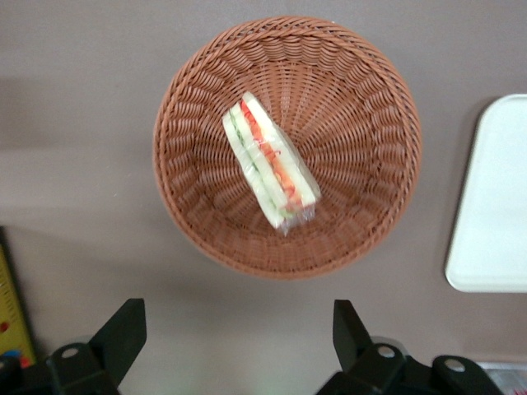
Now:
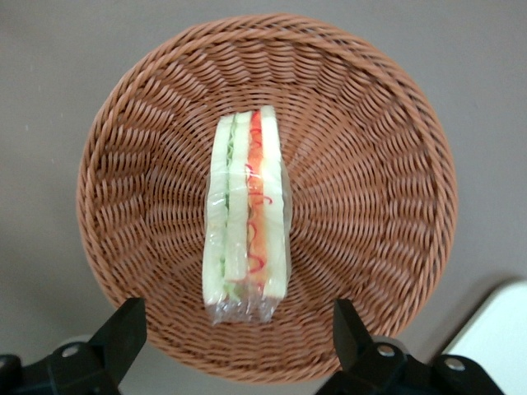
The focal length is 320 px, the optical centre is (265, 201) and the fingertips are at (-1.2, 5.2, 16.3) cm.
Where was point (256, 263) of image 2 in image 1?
[289, 191]
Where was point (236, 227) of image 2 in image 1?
[268, 178]
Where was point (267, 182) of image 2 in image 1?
[271, 142]
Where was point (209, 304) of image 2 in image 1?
[277, 227]
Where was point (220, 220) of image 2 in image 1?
[257, 180]
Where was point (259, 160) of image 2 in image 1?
[259, 131]
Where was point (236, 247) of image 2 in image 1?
[274, 189]
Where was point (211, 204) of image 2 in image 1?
[247, 174]
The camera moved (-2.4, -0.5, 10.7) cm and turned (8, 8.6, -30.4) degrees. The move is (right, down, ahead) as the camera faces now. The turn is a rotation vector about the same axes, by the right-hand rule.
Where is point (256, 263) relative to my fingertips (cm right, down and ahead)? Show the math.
Match in image 1: (289, 191)
Lens distortion: small
With the camera's turn undone = (289, 191) rotated by (-8, -8.6, 30.4) degrees = (233, 235)
Parallax in y = 235 - 263 = -28 px
Pixels from centre = 235 - 201 = 34 px
Depth = (focal length × move down - pixels from centre × move ahead) / parallax = (320 × (-0.5) - 34 × 10.7) / (-28) = (-160 - 363.8) / (-28) = -523.8 / (-28) = 18.7 cm
Right of the camera = (x - centre x) × depth / focal length = (256 - 265) × 18.7 / 320 = -0.5 cm
Down from the camera = (y - centre y) × depth / focal length = (263 - 201) × 18.7 / 320 = 3.6 cm
Offset = (right, down, depth) - fingertips = (-0.5, 3.6, 18.7) - (-1.2, 5.2, 16.3) = (0.7, -1.6, 2.4) cm
Is that point where the fingertips would close? no
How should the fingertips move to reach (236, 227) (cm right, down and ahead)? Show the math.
Match in image 1: (268, 178)
Lens distortion: small, but the point shifts too little to triangulate reliably
Depth by eye ≈ 19.5 cm
Right of the camera = (x - centre x) × depth / focal length = (236 - 265) × 19.5 / 320 = -1.8 cm
Down from the camera = (y - centre y) × depth / focal length = (227 - 201) × 19.5 / 320 = 1.6 cm
Offset = (right, down, depth) - fingertips = (-1.8, 1.6, 19.5) - (-1.2, 5.2, 16.3) = (-0.6, -3.6, 3.2) cm
Is that point where the fingertips would close? no
